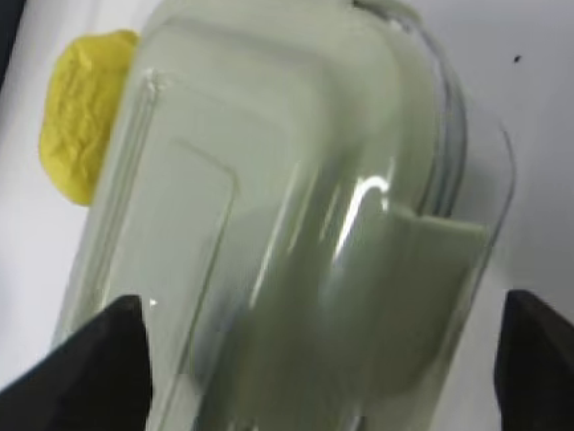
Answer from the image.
Measured along the approach axis, the fingertips are short of the yellow lemon at x=90, y=72 by 13.4 cm.
Laterally, the yellow lemon at x=90, y=72 lies away from the gripper tips by 7.9 cm left.
